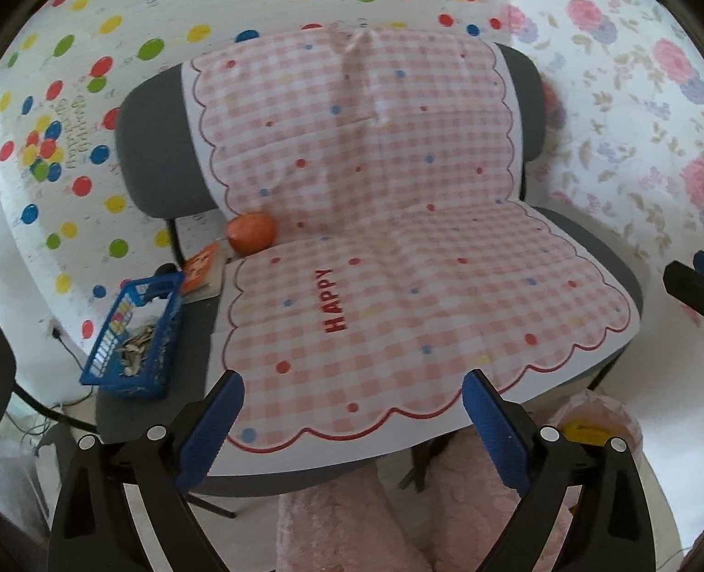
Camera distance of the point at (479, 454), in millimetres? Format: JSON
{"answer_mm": 283}

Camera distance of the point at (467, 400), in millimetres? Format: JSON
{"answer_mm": 102}

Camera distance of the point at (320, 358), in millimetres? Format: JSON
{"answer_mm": 270}

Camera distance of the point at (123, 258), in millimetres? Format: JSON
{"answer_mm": 474}

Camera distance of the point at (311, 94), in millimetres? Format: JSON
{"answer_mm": 345}

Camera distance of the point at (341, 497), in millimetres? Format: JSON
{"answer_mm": 284}

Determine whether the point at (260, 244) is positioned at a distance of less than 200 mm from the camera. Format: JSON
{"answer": false}

